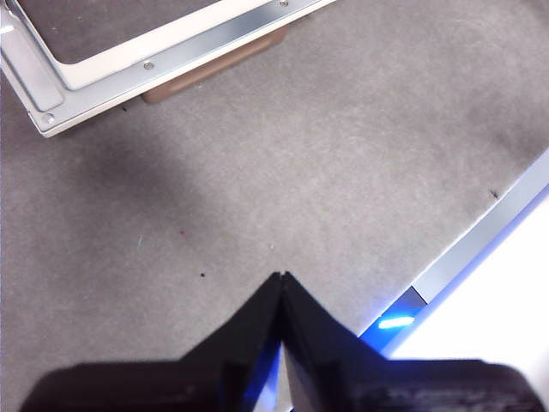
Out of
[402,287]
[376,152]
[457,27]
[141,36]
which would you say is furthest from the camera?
[457,27]

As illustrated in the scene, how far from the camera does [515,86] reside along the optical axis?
398 mm

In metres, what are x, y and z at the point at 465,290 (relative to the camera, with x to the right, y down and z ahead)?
(0.154, 0.070, 0.328)

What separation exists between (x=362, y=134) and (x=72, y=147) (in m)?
0.240

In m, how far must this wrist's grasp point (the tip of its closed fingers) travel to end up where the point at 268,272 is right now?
0.181

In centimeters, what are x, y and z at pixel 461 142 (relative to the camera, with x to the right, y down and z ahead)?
(16.9, -6.1, 36.8)

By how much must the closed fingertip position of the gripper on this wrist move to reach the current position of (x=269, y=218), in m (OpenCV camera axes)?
(-0.010, -0.020, 0.191)

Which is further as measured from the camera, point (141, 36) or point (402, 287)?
point (402, 287)

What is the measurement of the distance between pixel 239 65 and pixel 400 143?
16.0cm

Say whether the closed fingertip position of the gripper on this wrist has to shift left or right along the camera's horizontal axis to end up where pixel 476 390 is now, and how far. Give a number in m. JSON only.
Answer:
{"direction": "right", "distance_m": 0.025}

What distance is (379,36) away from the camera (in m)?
0.383

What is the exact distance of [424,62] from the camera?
384 millimetres

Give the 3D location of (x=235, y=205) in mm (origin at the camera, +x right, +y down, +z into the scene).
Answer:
(-36, -1, 312)

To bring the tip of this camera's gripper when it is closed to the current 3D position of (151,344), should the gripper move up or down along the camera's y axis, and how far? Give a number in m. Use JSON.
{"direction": "down", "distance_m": 0.067}

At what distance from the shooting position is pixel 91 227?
288 millimetres

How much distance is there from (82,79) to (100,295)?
15.0cm

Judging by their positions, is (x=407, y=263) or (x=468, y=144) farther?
(x=468, y=144)

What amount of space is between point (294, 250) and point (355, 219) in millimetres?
60

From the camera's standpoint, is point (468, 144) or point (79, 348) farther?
point (468, 144)

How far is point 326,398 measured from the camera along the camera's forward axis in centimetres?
6.3

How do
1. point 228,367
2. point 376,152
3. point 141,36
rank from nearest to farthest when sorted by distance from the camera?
point 228,367 → point 141,36 → point 376,152

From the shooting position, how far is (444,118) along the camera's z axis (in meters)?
0.371

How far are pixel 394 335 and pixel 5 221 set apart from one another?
30.0cm

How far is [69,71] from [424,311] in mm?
318

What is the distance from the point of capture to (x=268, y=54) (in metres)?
0.355

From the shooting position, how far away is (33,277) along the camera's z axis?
0.893ft

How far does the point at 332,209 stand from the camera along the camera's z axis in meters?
0.326
